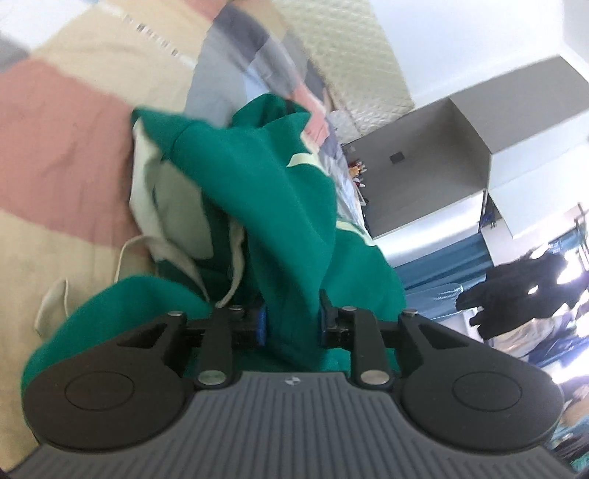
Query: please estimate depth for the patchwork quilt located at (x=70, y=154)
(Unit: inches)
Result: Around 7.2 in.
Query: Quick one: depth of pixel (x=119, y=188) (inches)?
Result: Estimated at 8.9 in.
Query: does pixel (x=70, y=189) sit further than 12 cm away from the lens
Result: Yes
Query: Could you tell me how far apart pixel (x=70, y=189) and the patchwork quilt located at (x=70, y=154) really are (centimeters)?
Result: About 3.8 cm apart.
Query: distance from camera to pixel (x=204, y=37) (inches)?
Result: It's roughly 19.5 in from the lens.
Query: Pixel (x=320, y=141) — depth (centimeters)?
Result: Maybe 96.0 cm.
